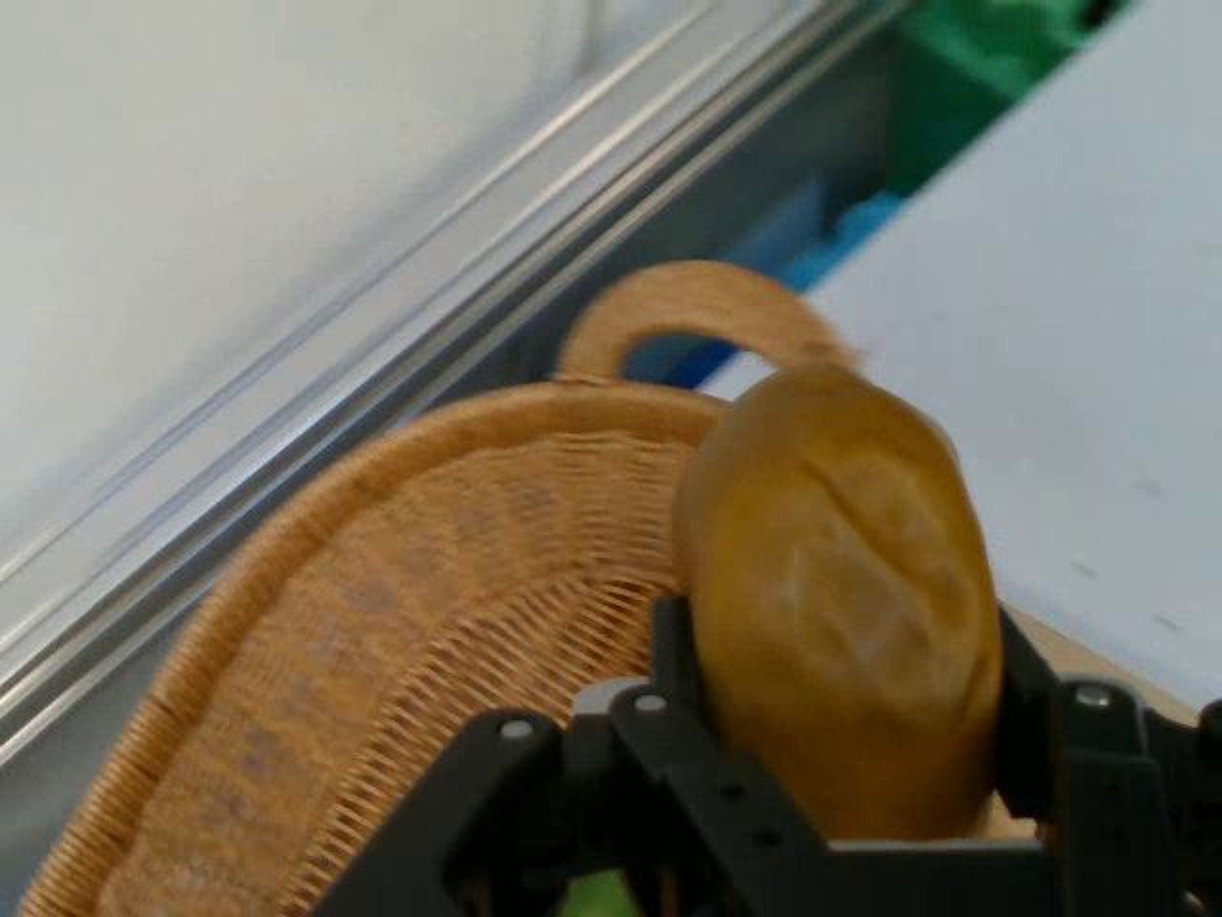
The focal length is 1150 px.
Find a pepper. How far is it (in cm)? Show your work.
Location: (841, 602)
Edges: (696, 640), (989, 569)
Apparent span = sqrt((989 - 696)**2 + (640 - 569)**2) = 301 px
Physical span ~ 4.0 cm
Depth = focal length * physical span / apparent span = 1150 * 4.0 / 301 = 15.3 cm
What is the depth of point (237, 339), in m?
0.56
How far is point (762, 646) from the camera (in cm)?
14.8
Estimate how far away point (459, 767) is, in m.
0.13
